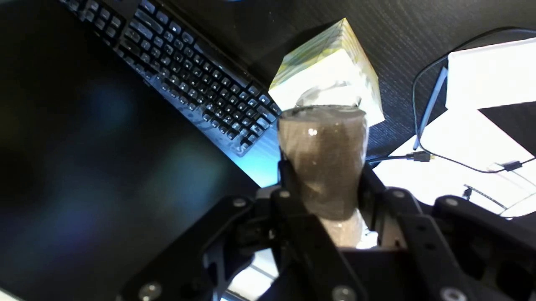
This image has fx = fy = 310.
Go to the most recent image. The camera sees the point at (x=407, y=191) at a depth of 129 millimetres.
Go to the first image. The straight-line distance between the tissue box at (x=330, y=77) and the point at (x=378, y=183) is 254 millimetres.
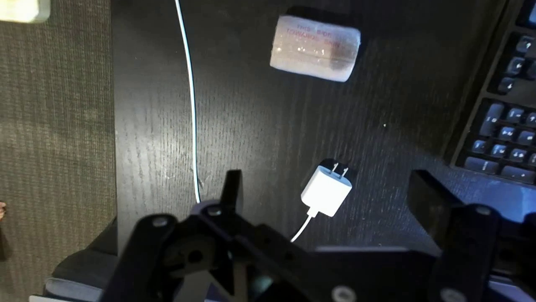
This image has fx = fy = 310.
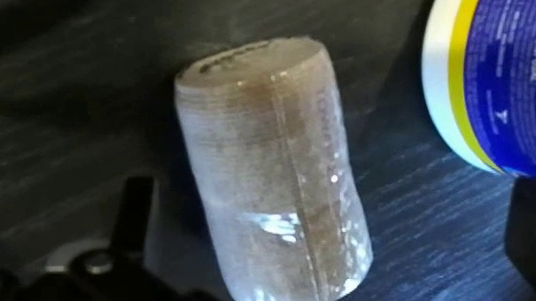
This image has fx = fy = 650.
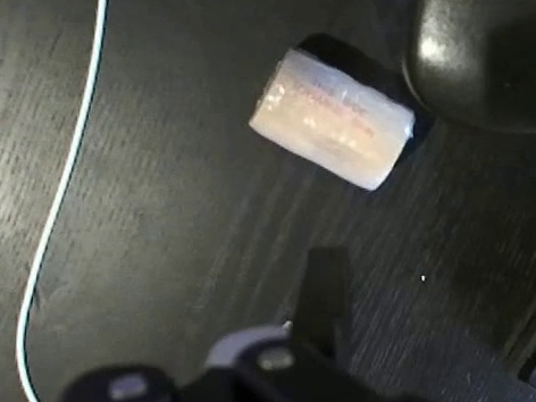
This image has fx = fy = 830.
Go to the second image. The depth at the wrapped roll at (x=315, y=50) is 280 millimetres.
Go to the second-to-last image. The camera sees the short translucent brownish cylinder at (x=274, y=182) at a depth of 192 millimetres.
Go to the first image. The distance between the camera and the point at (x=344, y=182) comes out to 154 millimetres.
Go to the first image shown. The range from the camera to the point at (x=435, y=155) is 559 millimetres.
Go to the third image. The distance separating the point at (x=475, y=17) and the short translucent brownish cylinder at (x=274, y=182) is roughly 103 millimetres.
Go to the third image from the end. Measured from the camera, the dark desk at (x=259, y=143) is 357 millimetres away.
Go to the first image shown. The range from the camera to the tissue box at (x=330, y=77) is 374 millimetres.
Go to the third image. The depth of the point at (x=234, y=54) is 214 millimetres.
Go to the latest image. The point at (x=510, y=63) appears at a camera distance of 220 millimetres.
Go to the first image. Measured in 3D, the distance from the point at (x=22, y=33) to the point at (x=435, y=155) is 650 millimetres.
